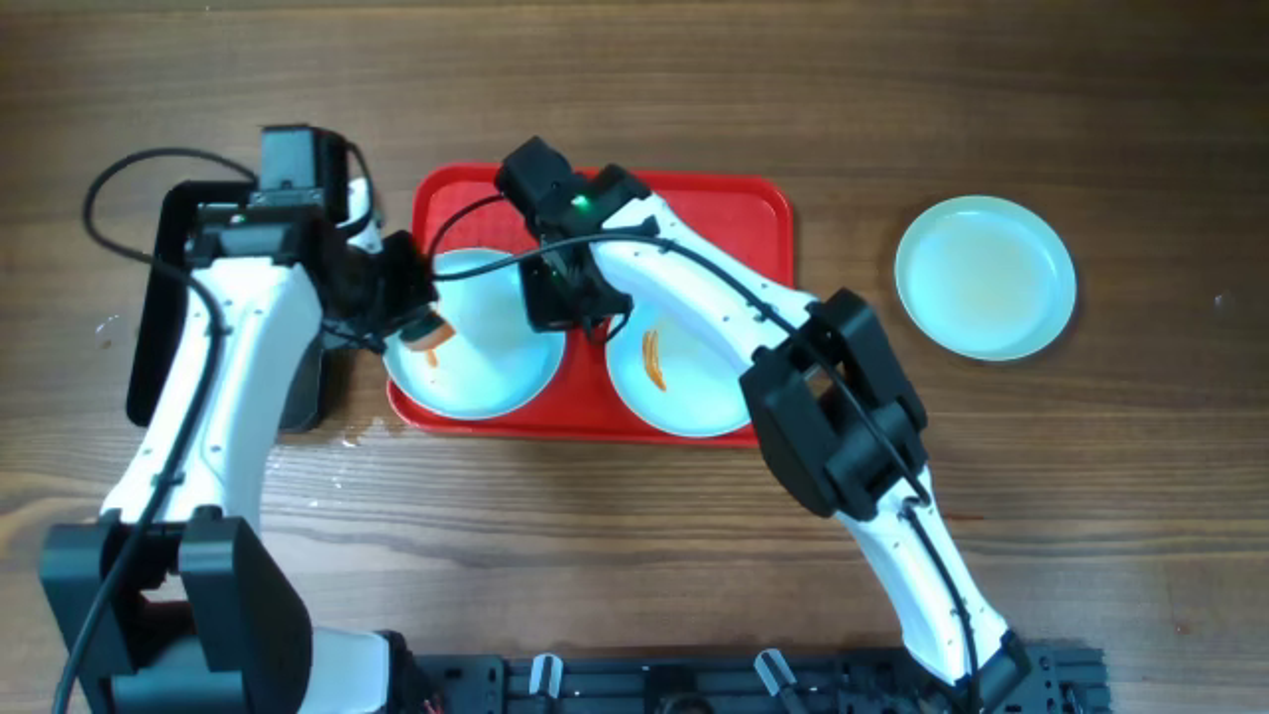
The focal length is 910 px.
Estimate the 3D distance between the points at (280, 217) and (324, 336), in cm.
19.5
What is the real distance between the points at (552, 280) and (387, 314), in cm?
15.8
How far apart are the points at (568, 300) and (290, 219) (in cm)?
29.9
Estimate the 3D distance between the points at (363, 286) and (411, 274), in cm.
5.7
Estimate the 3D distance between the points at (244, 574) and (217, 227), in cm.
24.0
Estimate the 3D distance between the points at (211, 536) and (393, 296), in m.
0.34
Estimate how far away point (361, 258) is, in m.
0.68
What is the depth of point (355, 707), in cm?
63.4
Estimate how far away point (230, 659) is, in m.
0.43
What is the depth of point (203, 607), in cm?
41.4
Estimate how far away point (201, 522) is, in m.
0.41
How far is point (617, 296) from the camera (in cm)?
85.0
